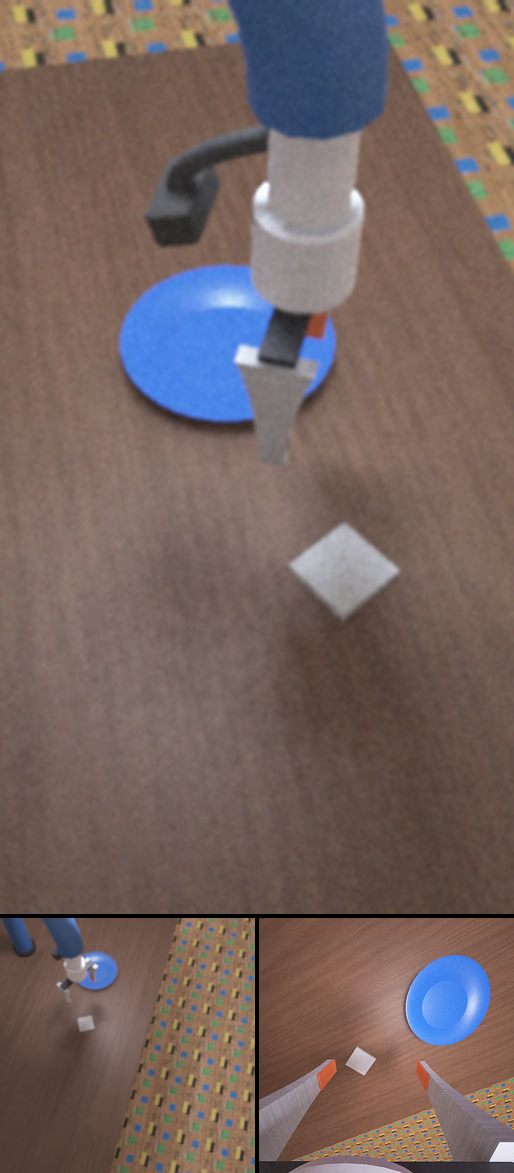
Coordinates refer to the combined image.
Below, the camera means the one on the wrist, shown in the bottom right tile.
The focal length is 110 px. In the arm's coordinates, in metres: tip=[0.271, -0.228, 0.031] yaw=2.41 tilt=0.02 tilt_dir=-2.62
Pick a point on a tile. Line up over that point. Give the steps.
Tile: at (360, 1061)
Where the gripper would land: (380, 1041)
Gap right in the image ≈ -0.047 m
Gap up in the image ≈ -0.049 m
Image right, in the arm's axes = (cos(yaw), sin(yaw)) = (cos(2.41), sin(2.41)) = (-0.744, 0.668)
Image up, in the arm's axes = (-sin(yaw), cos(yaw)) = (-0.668, -0.744)
Move = gap right × image right + gap up × image up = -0.047 × (-0.744, 0.668) + (-0.049) × (-0.668, -0.744) = (0.068, 0.005) m
New position = tip + move = (0.271, -0.228) + (0.068, 0.005) = (0.339, -0.223) m
Distance to move = √(0.068² + 0.005²) = 0.068 m
Already lined up (within 0.02 m)? 0.068 ≥ 0.02, so no
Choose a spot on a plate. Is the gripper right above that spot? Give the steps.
Plate: at (448, 1000)
Where the gripper would land: (380, 1041)
Gap right in the image ≈ 0.142 m
Gap up in the image ≈ 0.094 m
Image right, in the arm's axes = (cos(yaw), sin(yaw)) = (cos(2.41), sin(2.41)) = (-0.744, 0.668)
Image up, in the arm's axes = (-sin(yaw), cos(yaw)) = (-0.668, -0.744)
Move = gap right × image right + gap up × image up = 0.142 × (-0.744, 0.668) + 0.094 × (-0.668, -0.744) = (-0.168, 0.025) m
New position = tip + move = (0.271, -0.228) + (-0.168, 0.025) = (0.103, -0.203) m
Distance to move = √((-0.168)² + 0.025²) = 0.170 m
Lined up (within 0.02 m)? 0.170 ≥ 0.02, so no
